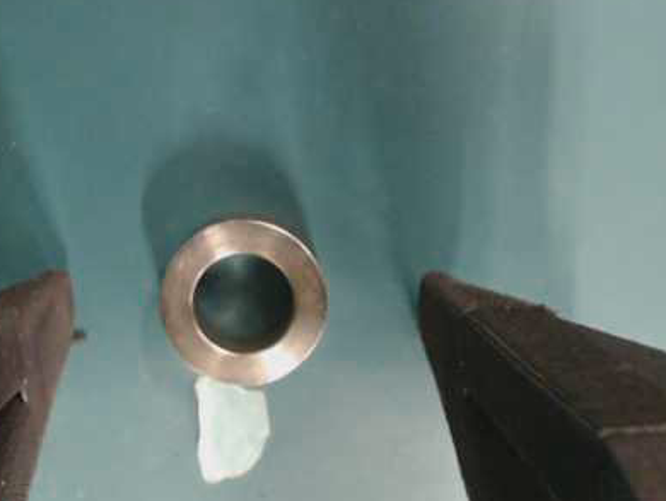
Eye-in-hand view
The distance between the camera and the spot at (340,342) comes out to 17 cm.
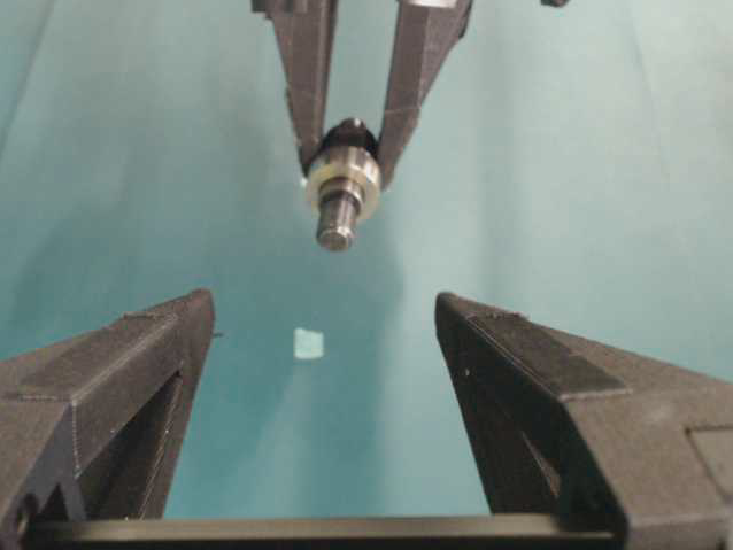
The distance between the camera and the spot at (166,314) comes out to 13 cm.
